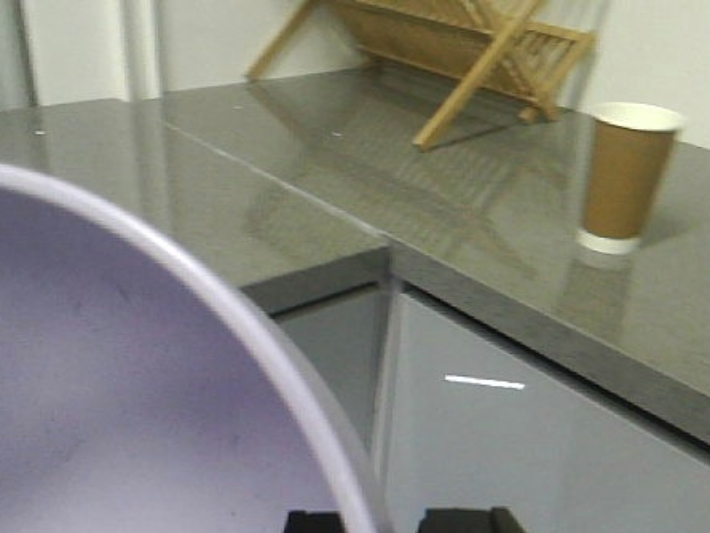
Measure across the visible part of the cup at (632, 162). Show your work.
Real span ≈ 15.5 cm
Edge pixels: (622, 254), (639, 105)
Span in the image = √((639 - 622)² + (254 - 105)²) = 150 px
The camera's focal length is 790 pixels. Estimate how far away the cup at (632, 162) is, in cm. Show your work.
Depth = focal length · real span / span in the image = 790 · 15.5 / 150 = 81.6 cm
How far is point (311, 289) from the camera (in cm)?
78.0
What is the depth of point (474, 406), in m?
0.826
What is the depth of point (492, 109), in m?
1.292
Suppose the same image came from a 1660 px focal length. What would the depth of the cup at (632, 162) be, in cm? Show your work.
Depth = focal length · real span / span in the image = 1660 · 15.5 / 150 = 171.5 cm
